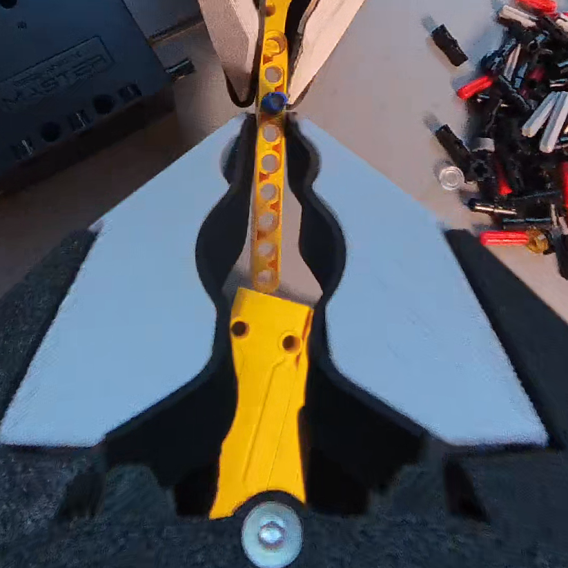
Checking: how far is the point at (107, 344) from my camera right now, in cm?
7.7 cm.
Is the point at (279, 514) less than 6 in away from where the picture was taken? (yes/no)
Yes.
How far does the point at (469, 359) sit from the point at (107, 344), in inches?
1.9 in.
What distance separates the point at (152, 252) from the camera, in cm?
9.1 cm.
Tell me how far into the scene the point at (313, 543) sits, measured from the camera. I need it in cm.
5.7 cm.
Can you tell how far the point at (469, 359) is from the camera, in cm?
7.7 cm.
